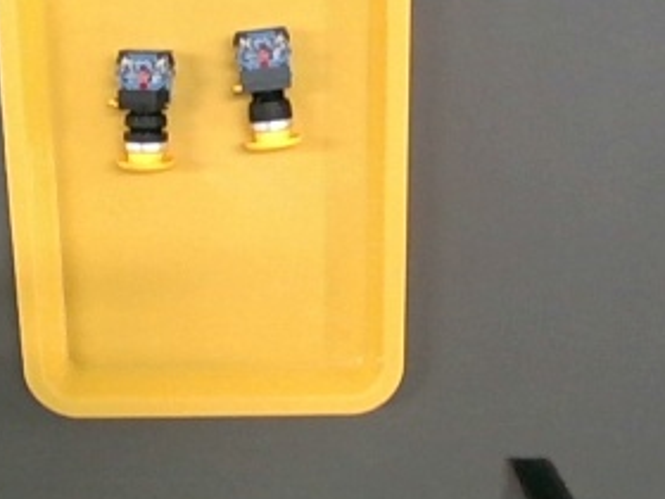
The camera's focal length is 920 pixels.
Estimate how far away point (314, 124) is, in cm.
63.2
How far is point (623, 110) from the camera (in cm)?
63.0
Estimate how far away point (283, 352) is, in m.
0.670
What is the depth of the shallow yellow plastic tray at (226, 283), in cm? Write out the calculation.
Real span ~ 26.5 cm
Edges: (8, 172), (404, 172)
Span in pixels = 404 - 8 = 396 px
Distance from the camera = focal length * real span / span in pixels = 920 * 26.5 / 396 = 61.6 cm
